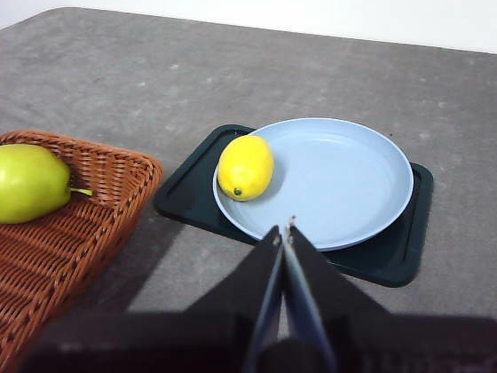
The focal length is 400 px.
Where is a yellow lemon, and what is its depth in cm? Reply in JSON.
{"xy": [245, 167], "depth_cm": 37.6}
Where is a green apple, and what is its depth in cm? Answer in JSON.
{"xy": [27, 183], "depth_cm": 35.4}
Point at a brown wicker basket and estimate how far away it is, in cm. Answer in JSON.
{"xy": [99, 204], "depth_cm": 40.5}
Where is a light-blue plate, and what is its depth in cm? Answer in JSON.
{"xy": [348, 178], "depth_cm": 42.4}
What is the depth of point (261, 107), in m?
0.566
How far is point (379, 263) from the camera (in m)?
0.347
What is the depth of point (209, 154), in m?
0.474
